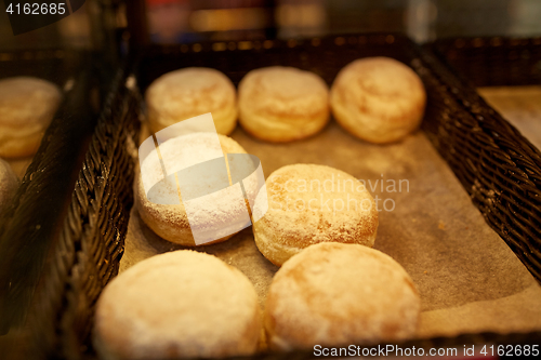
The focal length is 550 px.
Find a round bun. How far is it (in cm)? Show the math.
Pixel: (340, 298)
Endpoints: (265, 305), (417, 293)
Apparent size = √((417 - 265)² + (305 - 293)²) = 152 px
Actual size ≈ 8.8 cm
Depth = focal length × actual size / apparent size = 550 × 8.8 / 152 = 31.8 cm
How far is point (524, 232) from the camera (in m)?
0.389
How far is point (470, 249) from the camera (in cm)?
42.0
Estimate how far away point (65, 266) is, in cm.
32.3
